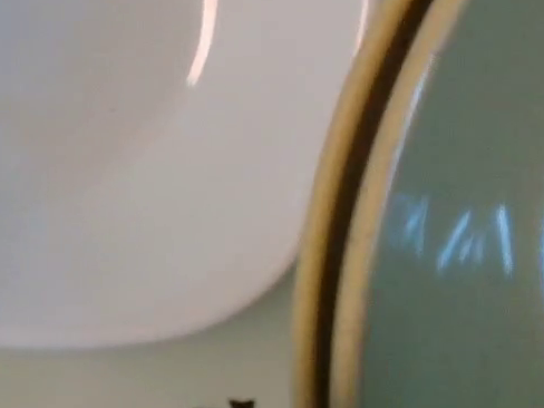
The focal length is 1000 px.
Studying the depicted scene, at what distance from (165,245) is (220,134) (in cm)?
2.6

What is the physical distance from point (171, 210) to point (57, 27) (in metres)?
0.04

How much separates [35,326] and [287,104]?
69 mm

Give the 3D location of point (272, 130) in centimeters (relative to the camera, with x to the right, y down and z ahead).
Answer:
(0.0, -1.5, 21.0)

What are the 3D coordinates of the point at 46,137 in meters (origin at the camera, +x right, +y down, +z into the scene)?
(-0.047, -0.014, 0.207)

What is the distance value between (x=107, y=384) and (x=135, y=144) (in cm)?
6.1

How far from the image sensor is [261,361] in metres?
0.24

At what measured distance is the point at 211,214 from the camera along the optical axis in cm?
21.1

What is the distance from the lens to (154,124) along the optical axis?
0.691ft

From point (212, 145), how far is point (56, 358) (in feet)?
0.21

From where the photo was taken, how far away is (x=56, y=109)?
0.21 m

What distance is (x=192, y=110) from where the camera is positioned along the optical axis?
21.1 centimetres

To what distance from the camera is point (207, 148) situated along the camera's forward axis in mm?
211

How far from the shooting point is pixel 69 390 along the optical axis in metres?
0.23

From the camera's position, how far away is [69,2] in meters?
0.20

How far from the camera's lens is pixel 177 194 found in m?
0.21

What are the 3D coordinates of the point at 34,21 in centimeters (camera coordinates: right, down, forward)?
(-4.9, -3.7, 20.3)
